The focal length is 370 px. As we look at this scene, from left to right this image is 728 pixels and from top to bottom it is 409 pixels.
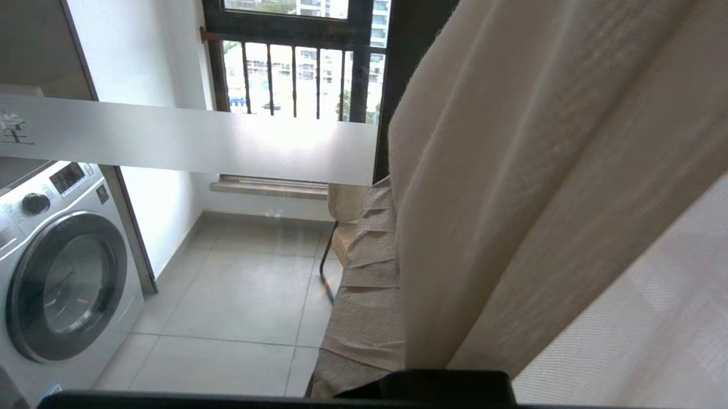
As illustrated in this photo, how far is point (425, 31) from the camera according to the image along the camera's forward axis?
11.90 inches

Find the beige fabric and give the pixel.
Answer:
(512,171)

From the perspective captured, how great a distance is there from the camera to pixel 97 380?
1.388 m

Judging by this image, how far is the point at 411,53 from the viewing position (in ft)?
1.025
